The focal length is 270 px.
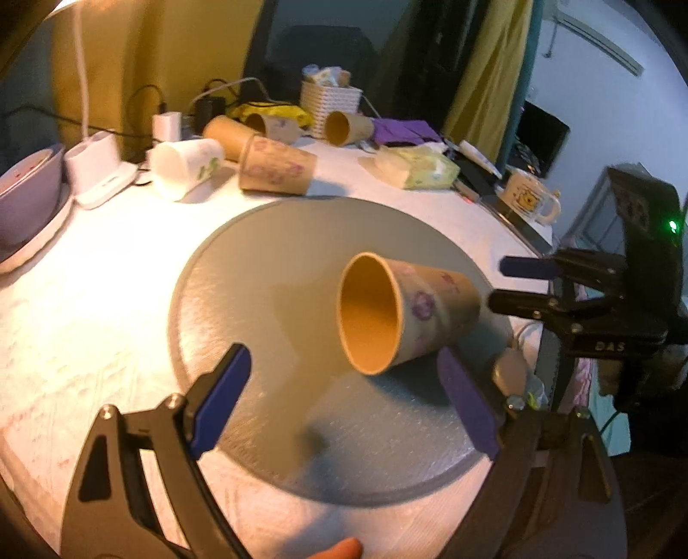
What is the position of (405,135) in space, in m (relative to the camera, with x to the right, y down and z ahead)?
(0.147, -0.332, 0.533)

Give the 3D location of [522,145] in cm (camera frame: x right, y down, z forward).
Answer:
(119.0, -87.6, 126.0)

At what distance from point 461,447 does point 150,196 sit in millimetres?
412

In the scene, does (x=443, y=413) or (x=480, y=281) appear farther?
(x=480, y=281)

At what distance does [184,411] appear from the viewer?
0.067 meters

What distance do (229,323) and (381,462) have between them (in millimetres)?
137

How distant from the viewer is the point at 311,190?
329 millimetres

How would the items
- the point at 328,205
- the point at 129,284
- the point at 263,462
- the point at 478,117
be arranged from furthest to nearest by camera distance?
1. the point at 478,117
2. the point at 328,205
3. the point at 129,284
4. the point at 263,462

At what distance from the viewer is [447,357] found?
0.105 m

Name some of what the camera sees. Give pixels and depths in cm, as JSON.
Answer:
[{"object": "mug", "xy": [531, 200], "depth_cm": 41.8}, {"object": "round grey mat", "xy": [267, 267], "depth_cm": 21.9}]

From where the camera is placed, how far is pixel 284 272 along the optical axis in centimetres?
21.9

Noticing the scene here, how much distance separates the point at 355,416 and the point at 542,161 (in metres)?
1.943

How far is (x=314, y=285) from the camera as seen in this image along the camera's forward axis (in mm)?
215

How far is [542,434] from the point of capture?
0.052 m

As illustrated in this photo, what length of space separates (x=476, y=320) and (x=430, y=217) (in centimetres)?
21.7

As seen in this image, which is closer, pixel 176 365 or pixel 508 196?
pixel 176 365

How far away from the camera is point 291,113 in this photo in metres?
0.426

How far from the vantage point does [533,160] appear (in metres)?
1.262
